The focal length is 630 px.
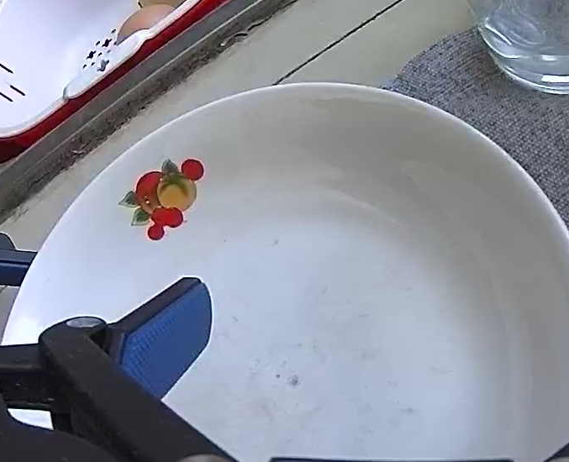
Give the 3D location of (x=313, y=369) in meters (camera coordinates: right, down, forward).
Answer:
(0.007, 0.036, 0.160)

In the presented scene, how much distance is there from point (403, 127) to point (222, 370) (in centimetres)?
8.2

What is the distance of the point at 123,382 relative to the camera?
8.0cm

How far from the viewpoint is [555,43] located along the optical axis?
16.0cm

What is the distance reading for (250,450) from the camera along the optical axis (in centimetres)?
15.9

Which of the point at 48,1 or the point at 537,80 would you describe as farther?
the point at 48,1

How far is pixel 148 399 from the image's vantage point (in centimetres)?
7.6

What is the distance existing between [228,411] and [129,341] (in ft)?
0.212

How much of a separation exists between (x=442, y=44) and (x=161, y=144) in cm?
10.4

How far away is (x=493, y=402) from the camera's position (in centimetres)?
12.8

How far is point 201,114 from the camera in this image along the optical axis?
6.88 inches

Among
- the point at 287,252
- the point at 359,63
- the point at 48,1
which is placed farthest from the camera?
the point at 48,1

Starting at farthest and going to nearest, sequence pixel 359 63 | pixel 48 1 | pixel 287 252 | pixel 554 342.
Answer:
1. pixel 48 1
2. pixel 359 63
3. pixel 287 252
4. pixel 554 342

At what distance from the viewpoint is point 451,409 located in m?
0.135

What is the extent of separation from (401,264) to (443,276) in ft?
0.042

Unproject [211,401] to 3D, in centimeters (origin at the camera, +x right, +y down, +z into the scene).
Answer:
(-2.1, 4.7, 16.8)

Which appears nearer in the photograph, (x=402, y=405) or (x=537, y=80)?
(x=402, y=405)

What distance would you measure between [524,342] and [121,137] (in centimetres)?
19.8

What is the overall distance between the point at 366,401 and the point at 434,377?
0.018m

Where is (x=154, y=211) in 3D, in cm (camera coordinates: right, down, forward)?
(-3.9, -0.5, 18.6)

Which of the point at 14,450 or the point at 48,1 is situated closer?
the point at 14,450

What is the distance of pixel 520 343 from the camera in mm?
126

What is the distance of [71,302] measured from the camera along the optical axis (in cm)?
18.3
